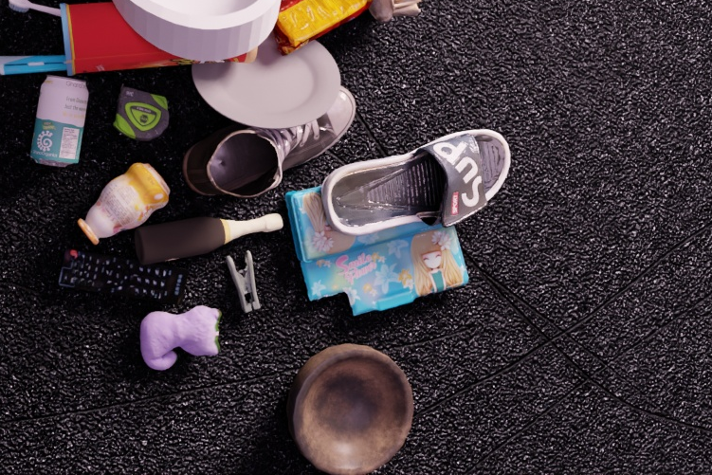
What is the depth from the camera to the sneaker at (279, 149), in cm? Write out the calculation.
Opposite edges: (182, 174), (355, 114)
Actual span parallel to the image plane ≈ 22.0 cm
Span in pixels = √((355 − 182)² + (174 − 114)²) = 183 px
Focal length ≈ 870 px
Distance = focal length × actual span / span in pixels = 870 × 22.0 / 183 = 104.6 cm
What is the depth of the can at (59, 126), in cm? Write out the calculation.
Opposite edges: (66, 77), (53, 166)
Actual span parallel to the image plane ≈ 10.5 cm
Span in pixels = √((66 − 53)² + (166 − 77)²) = 90 px
Distance = focal length × actual span / span in pixels = 870 × 10.5 / 90 = 101.5 cm
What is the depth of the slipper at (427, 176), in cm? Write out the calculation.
Opposite edges: (326, 217), (511, 161)
Actual span parallel to the image plane ≈ 24.4 cm
Span in pixels = √((511 − 326)² + (217 − 161)²) = 193 px
Distance = focal length × actual span / span in pixels = 870 × 24.4 / 193 = 110.0 cm
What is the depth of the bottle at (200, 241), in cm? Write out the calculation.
Opposite edges: (135, 247), (283, 222)
Actual span parallel to the image plane ≈ 18.4 cm
Span in pixels = √((283 − 135)² + (247 − 222)²) = 150 px
Distance = focal length × actual span / span in pixels = 870 × 18.4 / 150 = 106.7 cm
